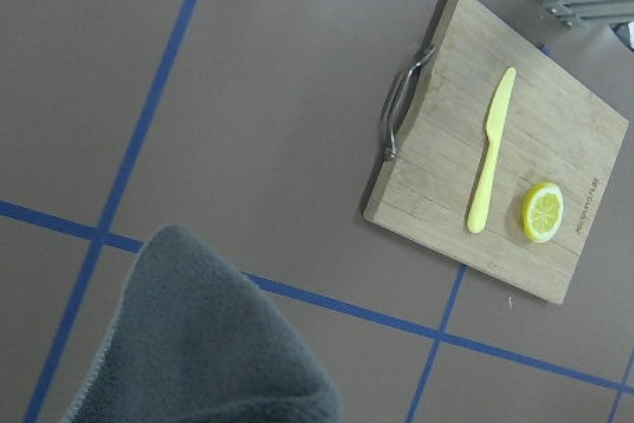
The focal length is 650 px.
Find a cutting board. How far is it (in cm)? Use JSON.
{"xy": [563, 135], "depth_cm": 72.2}
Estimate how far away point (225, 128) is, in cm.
53.0
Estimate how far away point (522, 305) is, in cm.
75.4
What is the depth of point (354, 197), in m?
0.607
